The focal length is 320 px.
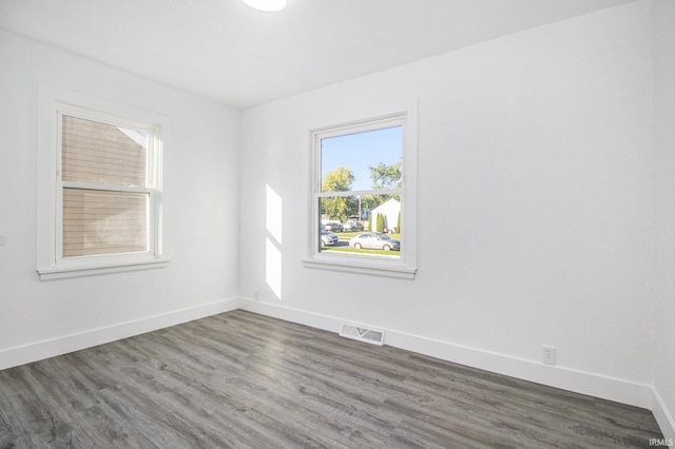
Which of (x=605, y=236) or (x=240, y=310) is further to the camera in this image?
(x=240, y=310)

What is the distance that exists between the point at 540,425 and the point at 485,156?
1.93 m

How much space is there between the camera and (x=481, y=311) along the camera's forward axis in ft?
8.84

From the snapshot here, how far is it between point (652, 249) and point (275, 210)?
3461 millimetres

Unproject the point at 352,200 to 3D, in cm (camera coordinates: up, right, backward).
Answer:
(26, 17, -355)

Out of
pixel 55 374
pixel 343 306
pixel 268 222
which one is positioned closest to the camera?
pixel 55 374

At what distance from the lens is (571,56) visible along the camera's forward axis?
7.72 ft

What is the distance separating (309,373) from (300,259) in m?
1.48

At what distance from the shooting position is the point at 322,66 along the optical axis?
3137mm

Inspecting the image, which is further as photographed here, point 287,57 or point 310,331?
point 310,331

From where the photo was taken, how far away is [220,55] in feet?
9.64

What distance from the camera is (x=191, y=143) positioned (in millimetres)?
3922

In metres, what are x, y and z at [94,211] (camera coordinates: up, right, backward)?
(0.13, -2.44, -3.23)

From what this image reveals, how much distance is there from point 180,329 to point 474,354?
3037 mm

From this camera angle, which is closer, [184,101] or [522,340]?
[522,340]

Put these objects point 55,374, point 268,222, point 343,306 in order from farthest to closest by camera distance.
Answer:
point 268,222, point 343,306, point 55,374

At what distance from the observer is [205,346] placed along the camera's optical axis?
3125 millimetres

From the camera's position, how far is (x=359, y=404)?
2154mm

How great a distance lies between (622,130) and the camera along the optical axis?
7.18ft

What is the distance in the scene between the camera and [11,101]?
8.63 ft

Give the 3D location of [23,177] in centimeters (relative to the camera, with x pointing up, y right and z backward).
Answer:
(39, -264, -271)

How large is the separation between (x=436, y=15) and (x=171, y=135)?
119 inches

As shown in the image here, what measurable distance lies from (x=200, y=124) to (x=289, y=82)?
1314mm
